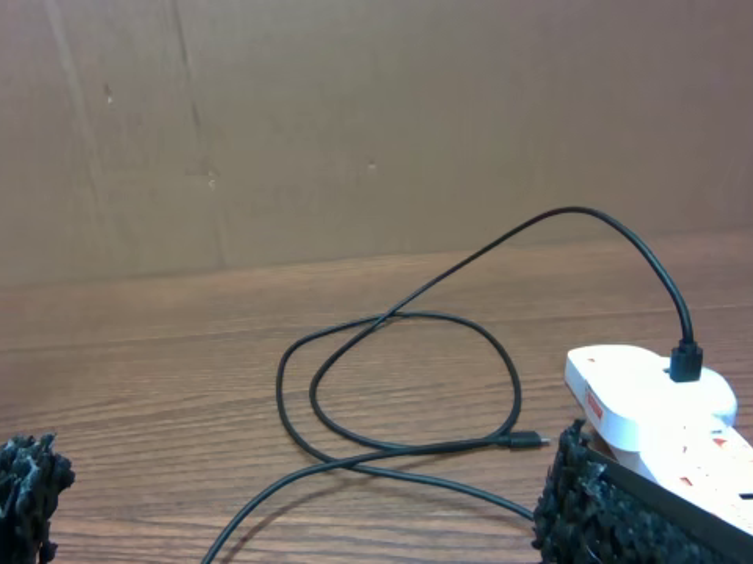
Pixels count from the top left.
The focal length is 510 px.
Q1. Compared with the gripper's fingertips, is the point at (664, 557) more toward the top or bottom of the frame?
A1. bottom

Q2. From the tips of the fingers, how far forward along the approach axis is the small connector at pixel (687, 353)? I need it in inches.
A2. 6.4

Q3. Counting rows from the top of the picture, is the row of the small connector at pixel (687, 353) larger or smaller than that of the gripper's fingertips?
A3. smaller

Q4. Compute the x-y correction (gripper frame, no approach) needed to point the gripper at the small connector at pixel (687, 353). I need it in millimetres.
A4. right 207 / down 79

